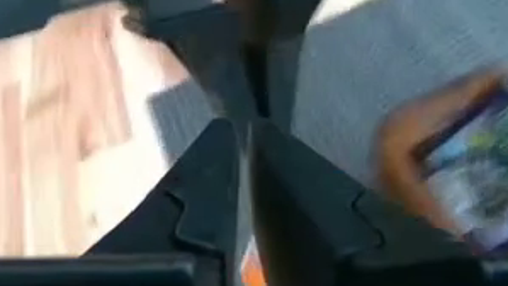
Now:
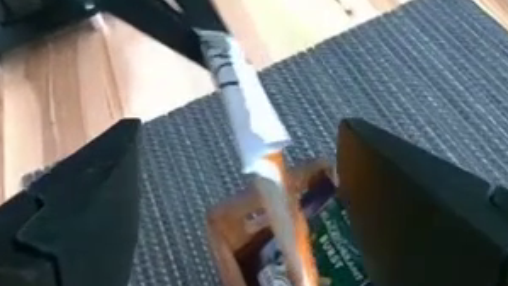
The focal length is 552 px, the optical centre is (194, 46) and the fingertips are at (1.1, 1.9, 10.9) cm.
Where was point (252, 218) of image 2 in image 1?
[417, 131]
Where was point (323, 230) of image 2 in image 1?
[503, 138]
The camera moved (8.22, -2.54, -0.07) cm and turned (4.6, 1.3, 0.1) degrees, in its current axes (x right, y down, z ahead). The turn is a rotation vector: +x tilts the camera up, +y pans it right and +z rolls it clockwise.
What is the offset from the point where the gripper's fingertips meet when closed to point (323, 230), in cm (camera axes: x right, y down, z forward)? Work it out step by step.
Match in image 1: (503, 138)
Lens distortion: small
Without the rotation = (503, 138) rotated by (-4.6, -1.3, -0.1) degrees = (492, 182)
Parallax in x = 492 - 323 = 169 px
Pixels from centre = 492 - 194 = 298 px
Depth = (focal length · move right - pixels from centre · move ahead) / parallax = (552 · 8.22 - 298 · (-0.07)) / 169 = (4537.44 - (-20.86)) / 169 = 4558.3 / 169 = 27.0 cm
Right of the camera = (x - centre x) · depth / focal length = (323 - 194) · 27.0 / 552 = 6.3 cm
Down from the camera = (y - centre y) · depth / focal length = (230 - 46) · 27.0 / 552 = 9.0 cm
Offset = (right, down, depth) - fingertips = (6.3, 9.0, 27.0) - (1.1, 1.9, 10.9) = (5.2, 7.1, 16.1) cm
Between the fingers? no
